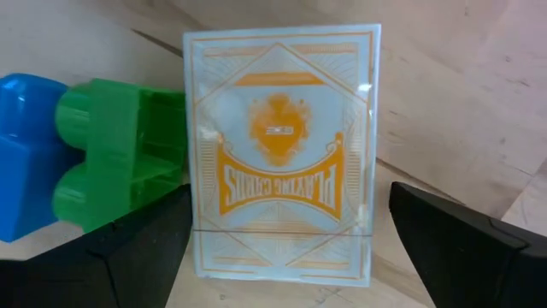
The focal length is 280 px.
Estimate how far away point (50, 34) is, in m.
0.12
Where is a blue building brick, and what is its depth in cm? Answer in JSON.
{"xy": [26, 153], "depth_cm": 9.4}
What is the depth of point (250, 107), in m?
0.09
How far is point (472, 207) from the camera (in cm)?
10.9
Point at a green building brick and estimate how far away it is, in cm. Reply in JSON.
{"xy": [116, 167], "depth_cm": 9.1}
